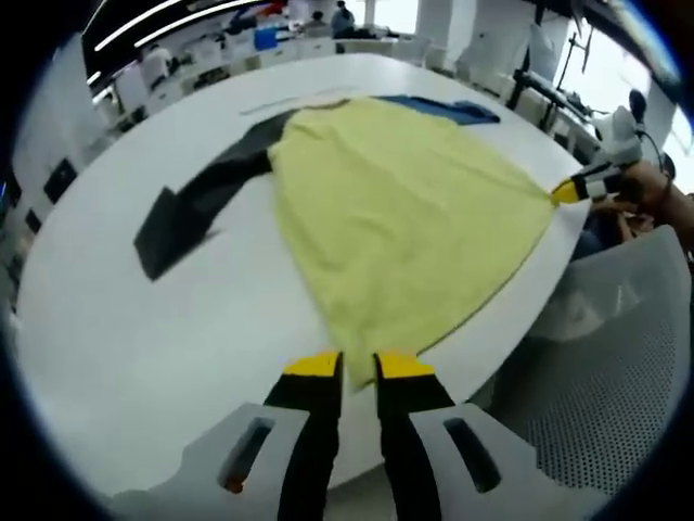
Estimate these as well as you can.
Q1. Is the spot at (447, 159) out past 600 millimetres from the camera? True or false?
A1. False.

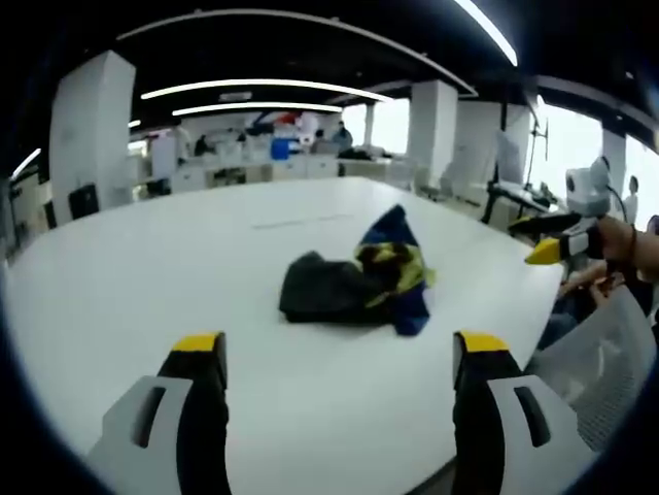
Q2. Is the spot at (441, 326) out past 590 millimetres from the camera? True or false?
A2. False.

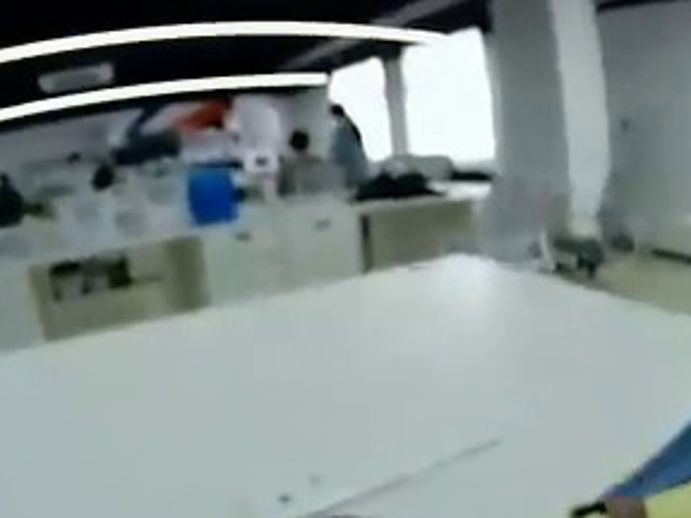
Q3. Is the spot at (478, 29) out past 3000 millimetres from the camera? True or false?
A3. True.

